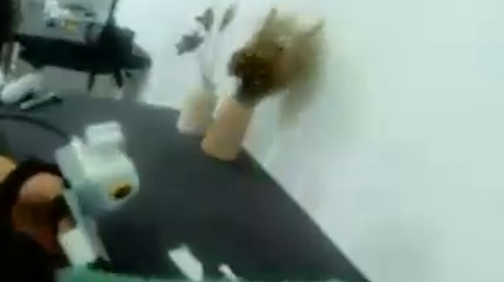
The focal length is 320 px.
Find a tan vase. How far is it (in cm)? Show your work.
Location: (224, 141)
Edge pixels: (217, 158), (238, 100)
Apparent size = √((238 - 217)² + (158 - 100)²) = 62 px
Physical size ≈ 13.8 cm
Depth = focal length × physical size / apparent size = 320 × 13.8 / 62 = 71.2 cm
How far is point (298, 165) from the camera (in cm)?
70.5
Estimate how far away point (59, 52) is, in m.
1.220
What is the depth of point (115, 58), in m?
1.364
